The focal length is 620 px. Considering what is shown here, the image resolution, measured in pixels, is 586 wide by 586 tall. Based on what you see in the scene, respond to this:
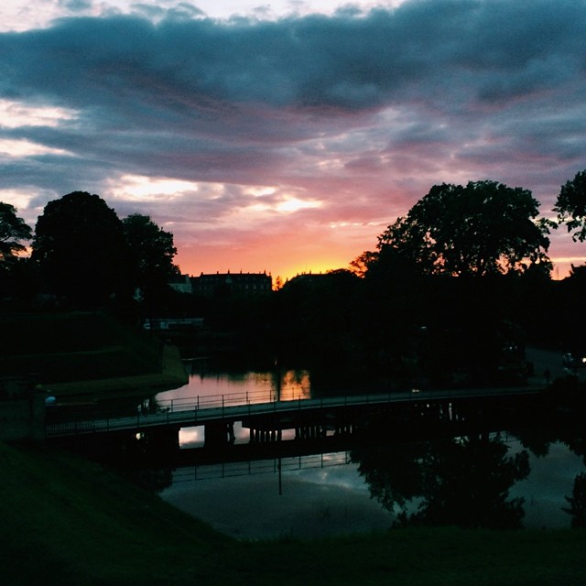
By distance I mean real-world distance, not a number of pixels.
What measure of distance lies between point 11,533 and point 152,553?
148 inches

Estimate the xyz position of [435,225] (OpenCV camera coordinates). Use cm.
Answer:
(1295, -612, 5638)

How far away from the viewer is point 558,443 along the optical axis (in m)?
41.8

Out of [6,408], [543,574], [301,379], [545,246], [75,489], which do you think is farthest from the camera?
[301,379]

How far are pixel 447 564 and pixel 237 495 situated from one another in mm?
15887

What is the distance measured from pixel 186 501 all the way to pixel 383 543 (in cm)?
1364

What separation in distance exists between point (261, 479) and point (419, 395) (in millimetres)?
19837

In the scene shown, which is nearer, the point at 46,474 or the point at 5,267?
the point at 46,474

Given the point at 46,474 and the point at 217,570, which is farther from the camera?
the point at 46,474

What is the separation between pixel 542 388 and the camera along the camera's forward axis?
52.0 meters

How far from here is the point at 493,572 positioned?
15016mm

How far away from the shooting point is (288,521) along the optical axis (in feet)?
86.2

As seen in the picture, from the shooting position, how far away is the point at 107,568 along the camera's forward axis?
47.5ft

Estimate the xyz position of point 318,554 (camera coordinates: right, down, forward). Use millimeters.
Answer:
(669, 6946, 16469)

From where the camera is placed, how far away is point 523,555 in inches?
683

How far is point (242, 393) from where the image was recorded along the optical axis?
60.0 metres

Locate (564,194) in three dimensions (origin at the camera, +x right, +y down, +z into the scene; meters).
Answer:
(20.33, -7.37, 46.41)

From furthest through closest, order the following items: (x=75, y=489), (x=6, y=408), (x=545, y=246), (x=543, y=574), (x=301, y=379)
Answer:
(x=301, y=379) > (x=545, y=246) > (x=6, y=408) > (x=75, y=489) > (x=543, y=574)

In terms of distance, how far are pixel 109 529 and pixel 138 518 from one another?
166 inches

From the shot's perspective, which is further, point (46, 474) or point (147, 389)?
point (147, 389)

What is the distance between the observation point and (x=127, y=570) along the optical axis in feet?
47.3

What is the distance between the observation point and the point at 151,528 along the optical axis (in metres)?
21.3

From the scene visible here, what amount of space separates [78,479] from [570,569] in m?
20.2
